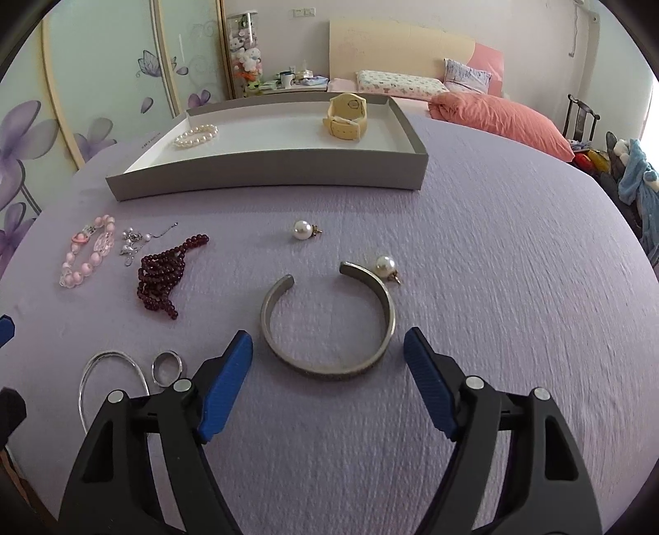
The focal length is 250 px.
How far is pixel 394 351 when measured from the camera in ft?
0.39

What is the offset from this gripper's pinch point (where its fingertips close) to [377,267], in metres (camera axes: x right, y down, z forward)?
(0.026, -0.037, 0.013)

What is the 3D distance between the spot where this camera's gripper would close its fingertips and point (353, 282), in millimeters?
35

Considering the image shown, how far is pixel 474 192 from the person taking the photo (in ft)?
0.67

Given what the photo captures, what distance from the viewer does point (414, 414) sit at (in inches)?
3.87

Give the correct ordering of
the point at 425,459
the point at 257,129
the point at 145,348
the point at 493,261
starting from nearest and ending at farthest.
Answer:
1. the point at 425,459
2. the point at 145,348
3. the point at 493,261
4. the point at 257,129

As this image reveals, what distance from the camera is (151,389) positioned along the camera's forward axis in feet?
0.33

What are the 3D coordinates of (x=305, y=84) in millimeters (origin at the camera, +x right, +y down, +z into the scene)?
(-174, -1362, 1535)

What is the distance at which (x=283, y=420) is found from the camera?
0.10 m

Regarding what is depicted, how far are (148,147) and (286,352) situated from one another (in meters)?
0.33

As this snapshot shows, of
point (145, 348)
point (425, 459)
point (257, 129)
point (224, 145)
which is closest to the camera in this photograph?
point (425, 459)

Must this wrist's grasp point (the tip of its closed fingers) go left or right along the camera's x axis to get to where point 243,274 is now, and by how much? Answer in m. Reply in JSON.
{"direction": "left", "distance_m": 0.053}

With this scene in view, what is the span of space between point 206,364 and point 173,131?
373 mm

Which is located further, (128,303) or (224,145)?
(224,145)

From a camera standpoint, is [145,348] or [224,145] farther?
[224,145]

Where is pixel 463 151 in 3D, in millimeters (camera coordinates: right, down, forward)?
(169, -145, 261)

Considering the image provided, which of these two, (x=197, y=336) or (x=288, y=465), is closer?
(x=288, y=465)

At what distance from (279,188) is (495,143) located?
13.36 inches

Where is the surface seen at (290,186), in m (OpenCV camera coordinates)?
(-0.033, -0.068, 0.204)

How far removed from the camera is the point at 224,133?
0.29m

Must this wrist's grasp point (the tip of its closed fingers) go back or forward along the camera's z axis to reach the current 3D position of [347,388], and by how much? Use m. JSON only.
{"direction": "back", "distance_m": 0.021}

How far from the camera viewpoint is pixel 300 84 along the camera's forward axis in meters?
1.55

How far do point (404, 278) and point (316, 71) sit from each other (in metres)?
2.20

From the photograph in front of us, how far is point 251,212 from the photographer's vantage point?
0.18 metres

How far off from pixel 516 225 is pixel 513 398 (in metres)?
0.17

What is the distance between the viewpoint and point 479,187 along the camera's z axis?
211mm

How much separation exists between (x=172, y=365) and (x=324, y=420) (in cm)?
8.5
